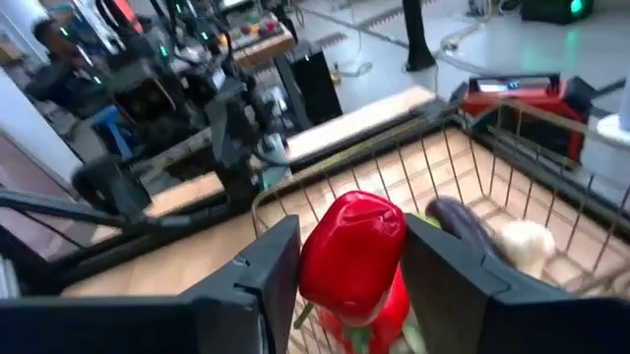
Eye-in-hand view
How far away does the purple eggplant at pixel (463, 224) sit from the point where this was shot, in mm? 331 mm
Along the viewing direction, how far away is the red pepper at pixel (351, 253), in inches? 3.7 in
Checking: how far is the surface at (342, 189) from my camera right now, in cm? 51.3 cm
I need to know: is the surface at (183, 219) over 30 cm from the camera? yes
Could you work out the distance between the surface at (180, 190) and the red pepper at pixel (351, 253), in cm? 67.8 cm
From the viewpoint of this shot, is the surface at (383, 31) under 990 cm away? yes
